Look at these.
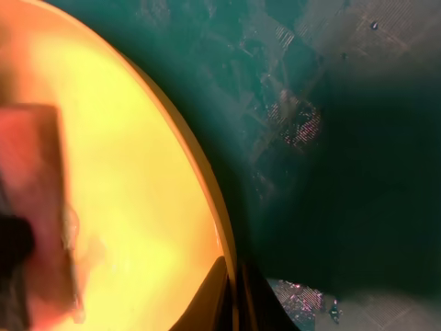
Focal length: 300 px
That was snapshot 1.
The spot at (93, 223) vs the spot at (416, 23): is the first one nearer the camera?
No
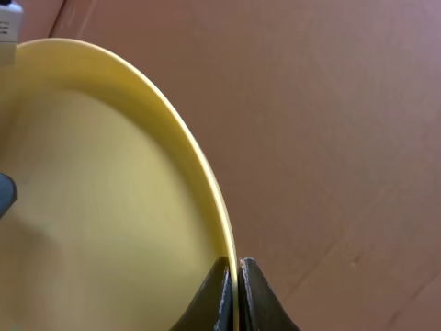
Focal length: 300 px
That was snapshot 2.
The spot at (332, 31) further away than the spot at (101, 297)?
Yes
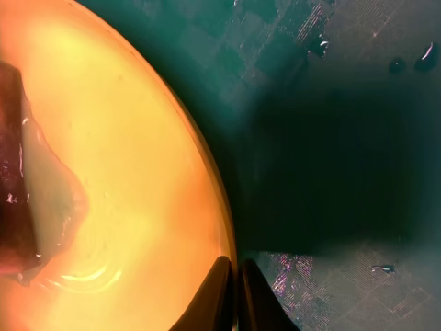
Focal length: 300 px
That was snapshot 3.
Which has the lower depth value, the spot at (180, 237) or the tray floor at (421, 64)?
The tray floor at (421, 64)
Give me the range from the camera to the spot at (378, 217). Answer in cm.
About 9.1 centimetres
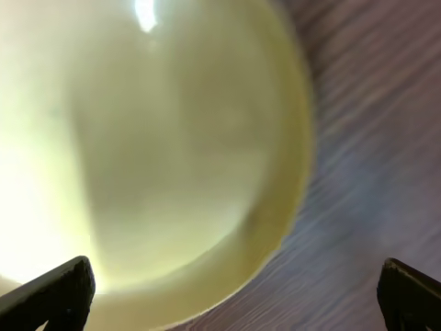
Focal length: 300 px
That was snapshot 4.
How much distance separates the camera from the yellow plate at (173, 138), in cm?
About 13.8 centimetres
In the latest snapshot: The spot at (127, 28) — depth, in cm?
About 11.6 centimetres
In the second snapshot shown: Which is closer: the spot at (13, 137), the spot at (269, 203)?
The spot at (13, 137)
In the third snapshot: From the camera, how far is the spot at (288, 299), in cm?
About 10.8 centimetres
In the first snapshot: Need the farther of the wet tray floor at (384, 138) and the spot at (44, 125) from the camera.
The spot at (44, 125)
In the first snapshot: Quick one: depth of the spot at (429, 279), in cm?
About 7.9 centimetres
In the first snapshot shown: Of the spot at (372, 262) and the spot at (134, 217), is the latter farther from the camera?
Yes
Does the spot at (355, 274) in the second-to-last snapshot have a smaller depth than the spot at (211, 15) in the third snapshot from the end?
Yes
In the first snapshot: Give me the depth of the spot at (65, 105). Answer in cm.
About 12.0 centimetres
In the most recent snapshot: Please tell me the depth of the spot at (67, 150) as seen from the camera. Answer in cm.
About 13.5 centimetres
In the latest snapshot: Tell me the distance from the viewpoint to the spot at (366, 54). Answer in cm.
About 13.1 centimetres
